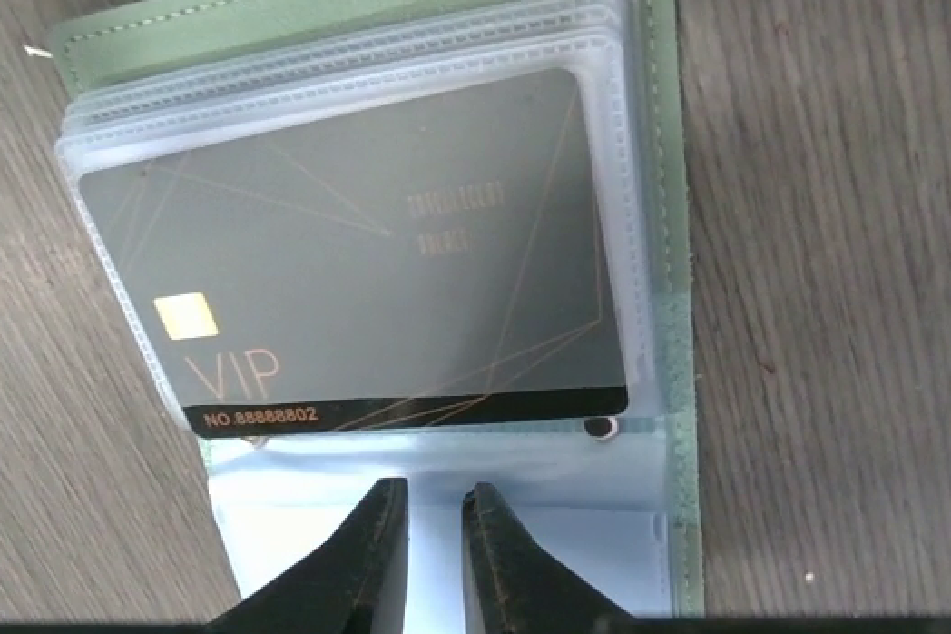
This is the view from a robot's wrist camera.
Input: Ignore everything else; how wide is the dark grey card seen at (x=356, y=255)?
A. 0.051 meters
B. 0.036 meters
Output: A
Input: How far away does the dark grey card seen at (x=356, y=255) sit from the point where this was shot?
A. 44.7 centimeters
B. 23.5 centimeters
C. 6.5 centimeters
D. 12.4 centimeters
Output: D
